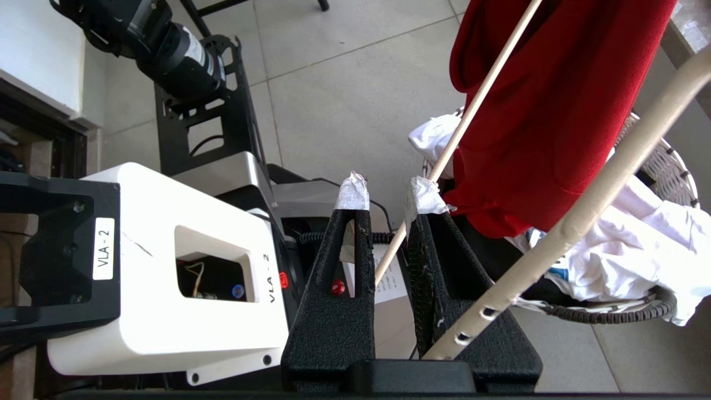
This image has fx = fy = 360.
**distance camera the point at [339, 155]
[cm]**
It's about 99.2 centimetres away.

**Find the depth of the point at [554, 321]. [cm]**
It's 76.8 centimetres away.

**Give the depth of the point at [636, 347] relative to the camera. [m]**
Looks like 0.719 metres.

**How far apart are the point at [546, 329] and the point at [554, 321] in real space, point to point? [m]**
0.027 metres or so.

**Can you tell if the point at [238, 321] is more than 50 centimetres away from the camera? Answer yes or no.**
No

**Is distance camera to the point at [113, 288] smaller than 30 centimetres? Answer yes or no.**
Yes

